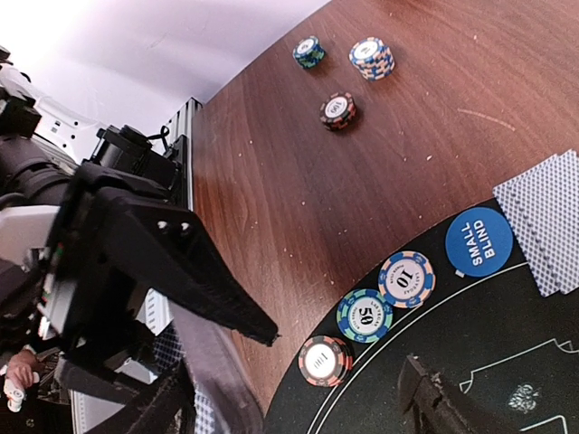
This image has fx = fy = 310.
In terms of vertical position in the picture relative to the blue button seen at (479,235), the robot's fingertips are further down.
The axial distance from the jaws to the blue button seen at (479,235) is 3.9 in.
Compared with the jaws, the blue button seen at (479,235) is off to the right.
